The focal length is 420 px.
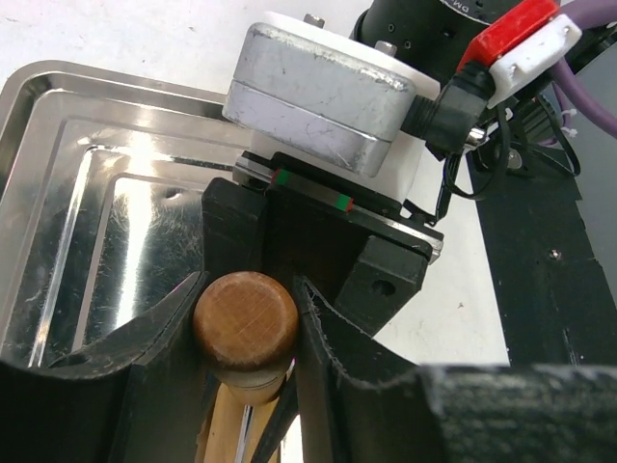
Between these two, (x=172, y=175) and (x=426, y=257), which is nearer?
(x=426, y=257)

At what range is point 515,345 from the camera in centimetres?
35.9

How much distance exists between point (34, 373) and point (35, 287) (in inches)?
10.37

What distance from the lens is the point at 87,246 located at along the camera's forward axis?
26.8 cm

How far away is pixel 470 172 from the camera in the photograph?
1.407ft

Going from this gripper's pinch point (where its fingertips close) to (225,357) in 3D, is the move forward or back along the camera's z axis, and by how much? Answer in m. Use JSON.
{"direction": "back", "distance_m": 0.051}

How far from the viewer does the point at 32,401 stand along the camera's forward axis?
30 mm

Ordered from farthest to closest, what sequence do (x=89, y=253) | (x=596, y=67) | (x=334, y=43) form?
(x=596, y=67)
(x=89, y=253)
(x=334, y=43)

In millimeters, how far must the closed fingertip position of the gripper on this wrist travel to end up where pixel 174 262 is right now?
156

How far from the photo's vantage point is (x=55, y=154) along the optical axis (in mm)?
285

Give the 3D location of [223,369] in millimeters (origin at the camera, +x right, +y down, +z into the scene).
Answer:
(-20, 33, 97)

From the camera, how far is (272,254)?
0.576 feet

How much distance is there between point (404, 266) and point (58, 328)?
217mm

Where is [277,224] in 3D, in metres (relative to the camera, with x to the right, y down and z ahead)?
(-0.012, -0.003, 0.159)

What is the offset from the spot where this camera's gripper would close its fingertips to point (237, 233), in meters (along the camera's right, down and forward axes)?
(-0.005, -0.018, -0.001)

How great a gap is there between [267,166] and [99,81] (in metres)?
0.25

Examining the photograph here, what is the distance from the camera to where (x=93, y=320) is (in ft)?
0.82

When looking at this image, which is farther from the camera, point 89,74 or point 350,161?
point 89,74

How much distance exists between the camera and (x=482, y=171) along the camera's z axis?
17.09 inches

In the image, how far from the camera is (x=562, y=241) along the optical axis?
0.43 m

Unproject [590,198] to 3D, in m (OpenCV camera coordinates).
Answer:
(0.298, -0.035, 0.473)

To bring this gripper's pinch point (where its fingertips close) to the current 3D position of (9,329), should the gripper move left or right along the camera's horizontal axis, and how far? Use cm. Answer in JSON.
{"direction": "left", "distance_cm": 15.9}

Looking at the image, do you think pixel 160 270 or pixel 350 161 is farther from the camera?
pixel 160 270

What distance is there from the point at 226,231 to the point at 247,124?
5.7 centimetres

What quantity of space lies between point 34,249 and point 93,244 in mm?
37

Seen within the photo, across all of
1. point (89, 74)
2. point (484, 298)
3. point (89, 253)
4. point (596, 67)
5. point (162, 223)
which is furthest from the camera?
point (596, 67)

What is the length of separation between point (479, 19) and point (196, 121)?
0.806 feet
